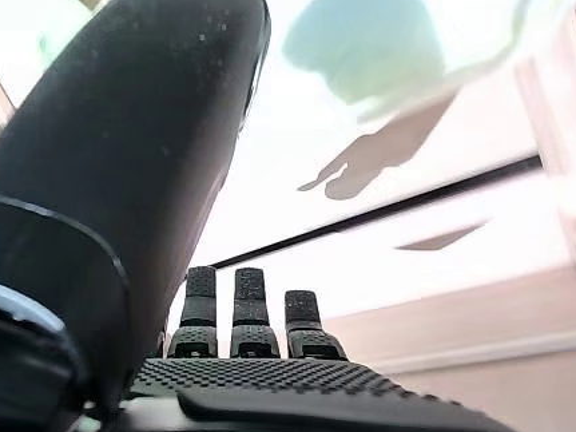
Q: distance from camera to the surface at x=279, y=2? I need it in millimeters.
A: 223 mm
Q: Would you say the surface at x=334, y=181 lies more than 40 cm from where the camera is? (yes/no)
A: No
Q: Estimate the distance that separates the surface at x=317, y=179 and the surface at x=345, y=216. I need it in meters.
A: 0.029 m
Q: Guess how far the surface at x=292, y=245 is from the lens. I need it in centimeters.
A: 27.8 cm
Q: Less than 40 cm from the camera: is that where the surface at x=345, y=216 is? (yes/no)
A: Yes
